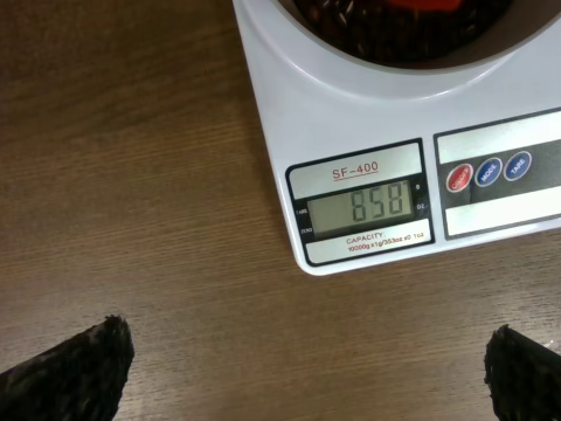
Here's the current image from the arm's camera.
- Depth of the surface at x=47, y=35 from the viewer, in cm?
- Approx. 21.3 cm.
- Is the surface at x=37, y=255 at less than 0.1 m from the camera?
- No.
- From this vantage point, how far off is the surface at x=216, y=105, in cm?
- Approx. 20.9 cm.
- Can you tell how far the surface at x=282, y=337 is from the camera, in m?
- Approx. 0.229 m.
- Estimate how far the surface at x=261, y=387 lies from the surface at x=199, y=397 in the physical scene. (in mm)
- Approx. 40 mm.
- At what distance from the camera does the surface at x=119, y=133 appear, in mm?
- Approx. 218 mm.
